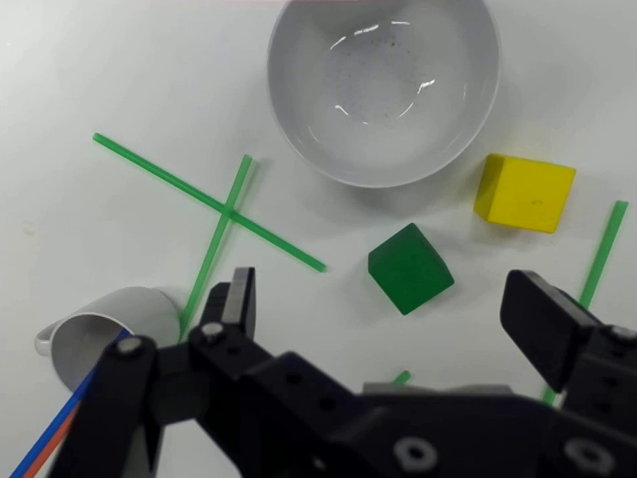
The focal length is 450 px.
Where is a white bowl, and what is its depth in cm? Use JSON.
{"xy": [328, 162], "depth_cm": 34.1}
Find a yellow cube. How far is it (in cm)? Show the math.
Location: (529, 194)
Opposite edges: (516, 227), (531, 160)
Span in the image = √((531 − 516)² + (227 − 160)²) = 69 px
True span ≈ 5.0 cm
Depth = focal length × true span / span in the image = 450 × 5.0 / 69 = 32.6 cm
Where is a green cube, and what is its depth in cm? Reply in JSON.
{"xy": [409, 269], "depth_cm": 36.2}
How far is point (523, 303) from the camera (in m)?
0.15
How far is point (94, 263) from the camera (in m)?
0.47
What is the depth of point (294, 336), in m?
0.45
